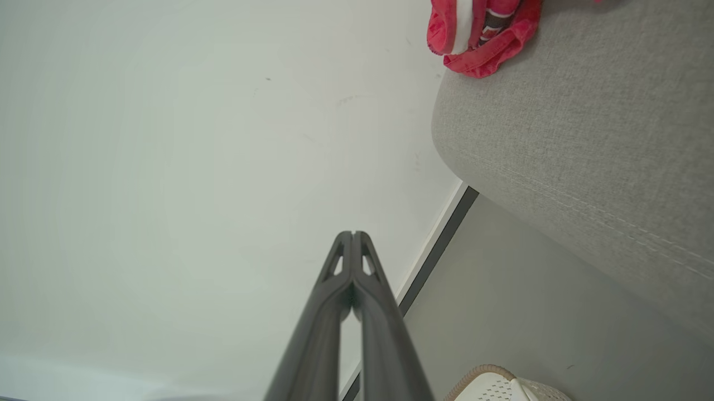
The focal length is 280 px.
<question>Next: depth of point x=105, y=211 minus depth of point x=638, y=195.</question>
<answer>48.9 centimeters.</answer>
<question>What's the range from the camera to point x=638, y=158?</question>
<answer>13.8 centimeters.</answer>
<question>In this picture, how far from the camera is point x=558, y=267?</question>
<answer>50.0 centimeters.</answer>
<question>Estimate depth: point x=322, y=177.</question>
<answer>67.5 centimeters.</answer>
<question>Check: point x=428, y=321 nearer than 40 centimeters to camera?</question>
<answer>No.</answer>
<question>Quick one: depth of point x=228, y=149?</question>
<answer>61.5 centimeters.</answer>
